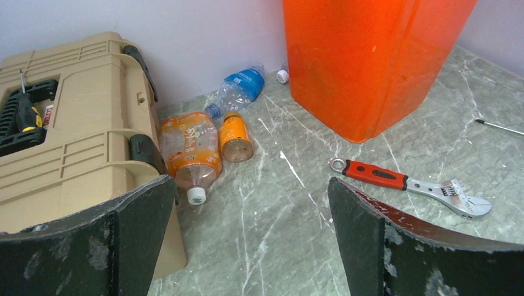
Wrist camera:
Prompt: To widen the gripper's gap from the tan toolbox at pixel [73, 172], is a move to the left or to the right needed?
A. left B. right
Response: B. right

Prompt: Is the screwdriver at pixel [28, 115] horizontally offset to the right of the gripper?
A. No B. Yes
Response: A. No

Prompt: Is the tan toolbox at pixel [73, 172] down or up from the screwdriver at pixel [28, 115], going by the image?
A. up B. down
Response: B. down

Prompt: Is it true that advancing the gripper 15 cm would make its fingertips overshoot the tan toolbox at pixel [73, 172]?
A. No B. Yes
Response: B. Yes

